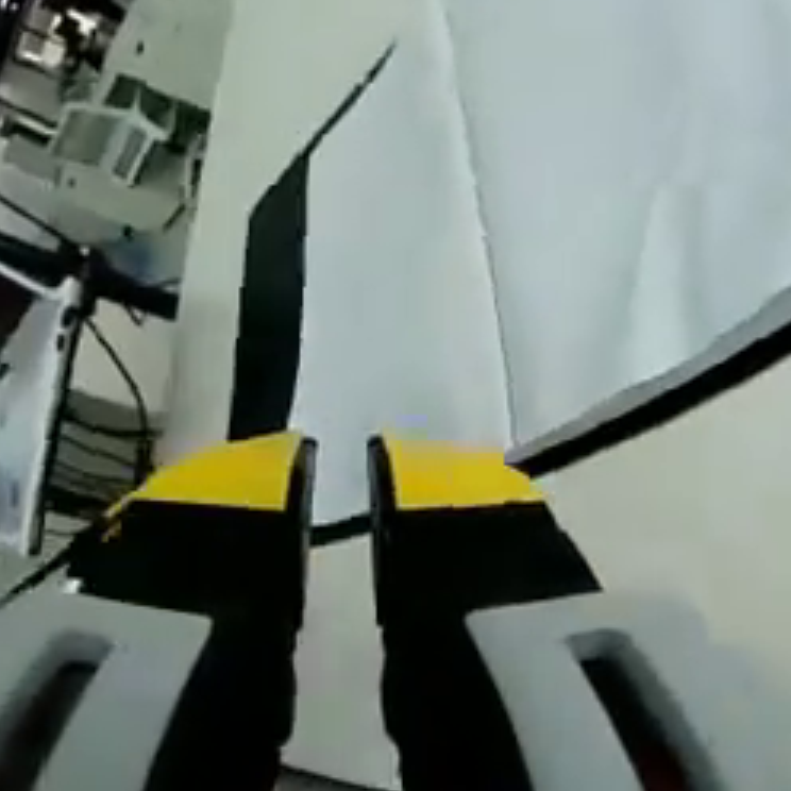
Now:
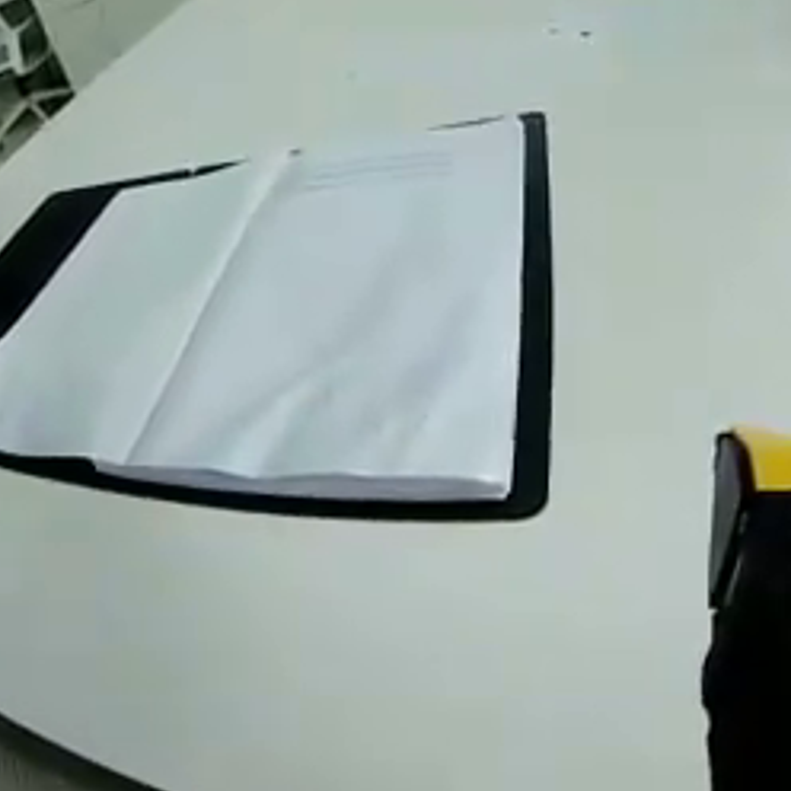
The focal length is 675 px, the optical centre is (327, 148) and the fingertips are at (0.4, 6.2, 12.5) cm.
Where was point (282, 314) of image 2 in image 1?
[568, 145]
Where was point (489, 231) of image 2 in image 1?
out of view
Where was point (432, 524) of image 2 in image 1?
out of view
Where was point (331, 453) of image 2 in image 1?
[756, 272]
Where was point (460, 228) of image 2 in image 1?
out of view
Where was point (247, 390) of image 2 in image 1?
[599, 271]
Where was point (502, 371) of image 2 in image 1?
out of view
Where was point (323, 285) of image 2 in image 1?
[587, 81]
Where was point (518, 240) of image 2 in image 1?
out of view
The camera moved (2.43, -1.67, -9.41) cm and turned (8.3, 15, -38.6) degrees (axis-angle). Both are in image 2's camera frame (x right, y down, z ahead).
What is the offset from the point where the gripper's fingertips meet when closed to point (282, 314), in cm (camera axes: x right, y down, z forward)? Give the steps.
Match in image 1: (568, 145)
Lens distortion: too large to triangulate
Depth by eye ~ 36.7 cm
Right of the camera ~ -2.5 cm
Down from the camera ~ 9.3 cm
From the fingertips = (right, down, depth) - fingertips = (-2.5, 9.3, 36.7) - (0.4, 6.2, 12.5) = (-2.9, 3.1, 24.2) cm
Between the fingers? no
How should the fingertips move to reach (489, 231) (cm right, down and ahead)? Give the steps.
Match in image 1: out of view, so can't triangulate
Depth by eye ~ 37.2 cm
Right of the camera ~ 9.2 cm
Down from the camera ~ 4.7 cm
From the fingertips = (right, down, depth) - fingertips = (9.2, 4.7, 37.2) - (0.4, 6.2, 12.5) = (8.8, -1.5, 24.7) cm
Between the fingers? no
